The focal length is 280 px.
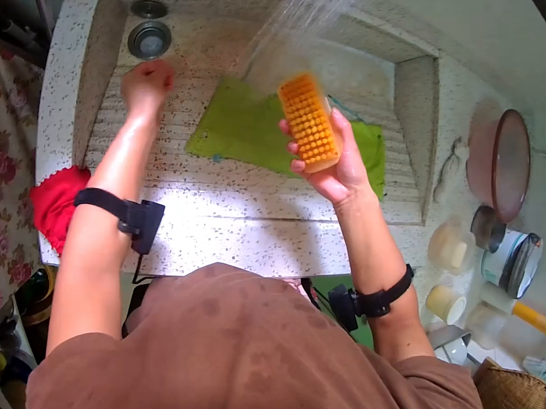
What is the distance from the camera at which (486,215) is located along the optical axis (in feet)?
2.113

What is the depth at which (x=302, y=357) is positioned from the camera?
24.6 centimetres

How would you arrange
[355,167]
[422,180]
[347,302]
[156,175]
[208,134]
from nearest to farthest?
[355,167] < [347,302] < [156,175] < [208,134] < [422,180]

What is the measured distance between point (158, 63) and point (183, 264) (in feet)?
1.118

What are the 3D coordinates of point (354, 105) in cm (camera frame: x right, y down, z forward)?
(22.8, -26.7, 69.9)

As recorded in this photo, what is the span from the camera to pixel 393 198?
62.8 centimetres

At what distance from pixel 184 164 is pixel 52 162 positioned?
0.249m

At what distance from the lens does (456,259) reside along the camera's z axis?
578 mm

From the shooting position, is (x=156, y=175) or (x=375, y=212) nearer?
(x=375, y=212)

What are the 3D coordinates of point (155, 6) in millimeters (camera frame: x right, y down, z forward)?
(-256, -458, 473)

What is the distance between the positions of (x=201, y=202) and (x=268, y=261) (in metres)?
0.166

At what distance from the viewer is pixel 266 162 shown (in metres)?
0.552

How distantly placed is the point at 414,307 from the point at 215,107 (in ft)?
1.737

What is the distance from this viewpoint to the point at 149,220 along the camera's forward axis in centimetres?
32.9

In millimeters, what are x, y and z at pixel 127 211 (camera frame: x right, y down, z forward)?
(-160, 9, 278)

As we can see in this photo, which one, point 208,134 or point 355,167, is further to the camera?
point 208,134

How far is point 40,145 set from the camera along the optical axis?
342 mm

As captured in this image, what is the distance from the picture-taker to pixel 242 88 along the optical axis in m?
0.596

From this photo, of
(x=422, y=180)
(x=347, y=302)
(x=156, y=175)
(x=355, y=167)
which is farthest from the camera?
(x=422, y=180)

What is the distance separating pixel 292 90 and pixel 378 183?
37.4cm

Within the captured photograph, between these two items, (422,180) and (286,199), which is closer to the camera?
(286,199)

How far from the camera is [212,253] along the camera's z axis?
1.563ft

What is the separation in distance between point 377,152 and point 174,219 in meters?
0.498
